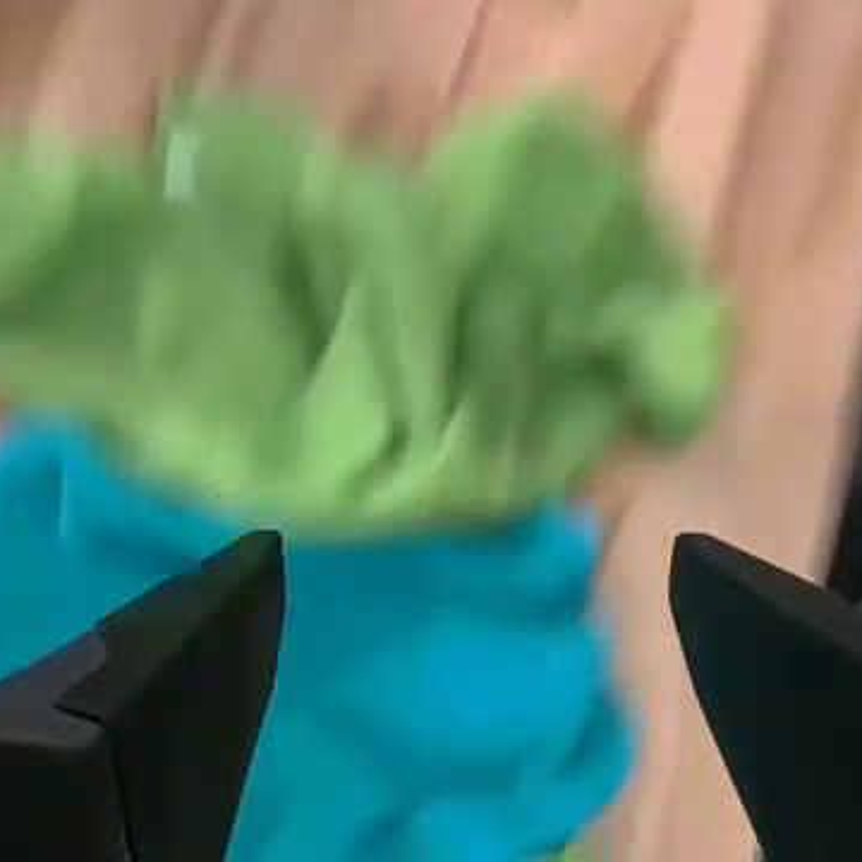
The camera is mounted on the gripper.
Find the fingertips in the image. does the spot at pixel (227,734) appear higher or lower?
Lower
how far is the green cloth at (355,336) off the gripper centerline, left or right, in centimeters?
left: 3.0
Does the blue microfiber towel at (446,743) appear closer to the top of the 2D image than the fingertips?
No
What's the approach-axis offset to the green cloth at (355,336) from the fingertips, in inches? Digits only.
5.7
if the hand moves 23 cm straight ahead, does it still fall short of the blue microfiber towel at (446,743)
No
